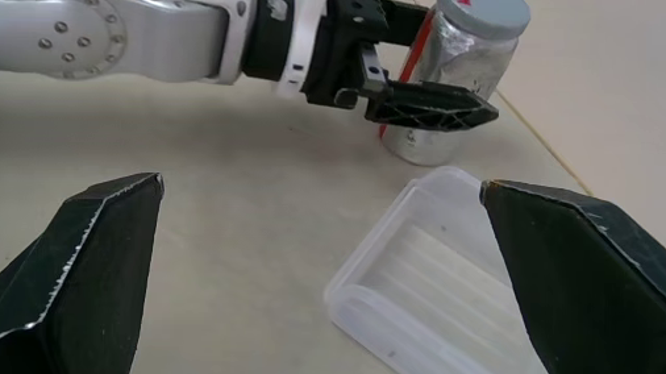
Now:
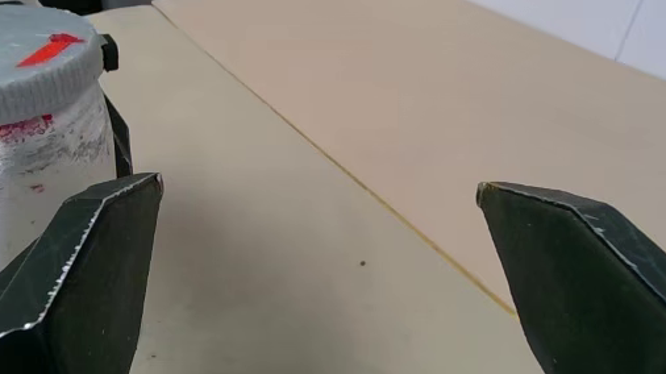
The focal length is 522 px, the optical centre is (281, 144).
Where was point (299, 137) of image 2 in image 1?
hidden
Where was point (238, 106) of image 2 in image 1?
out of view
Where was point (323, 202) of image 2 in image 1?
hidden
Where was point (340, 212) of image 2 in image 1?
hidden
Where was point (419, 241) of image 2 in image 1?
[507, 109]
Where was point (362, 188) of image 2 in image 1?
hidden
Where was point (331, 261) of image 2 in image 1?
hidden
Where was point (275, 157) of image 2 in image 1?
hidden
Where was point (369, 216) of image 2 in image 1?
hidden
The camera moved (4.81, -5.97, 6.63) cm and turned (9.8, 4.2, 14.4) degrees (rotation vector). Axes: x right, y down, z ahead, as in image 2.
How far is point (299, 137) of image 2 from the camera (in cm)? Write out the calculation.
Match in image 1: hidden, so can't triangulate
Depth by eye ≈ 43.8 cm
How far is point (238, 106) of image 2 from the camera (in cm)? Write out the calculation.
Match in image 1: out of view, so can't triangulate
Depth by eye ≈ 47.9 cm
